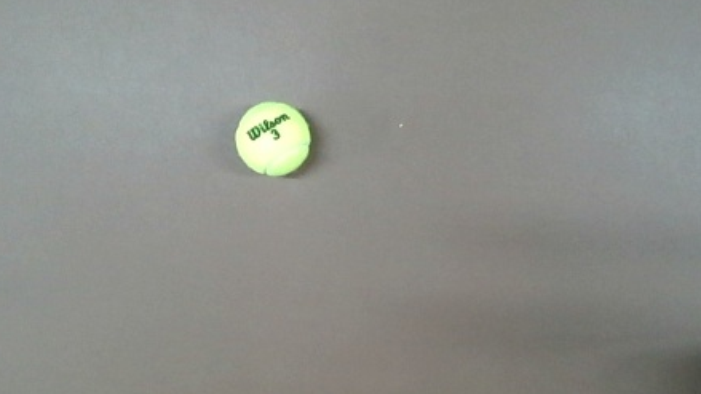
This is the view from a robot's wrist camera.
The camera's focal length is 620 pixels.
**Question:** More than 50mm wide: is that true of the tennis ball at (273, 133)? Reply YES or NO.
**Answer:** YES

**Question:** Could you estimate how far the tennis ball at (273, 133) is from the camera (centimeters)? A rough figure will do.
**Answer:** 55

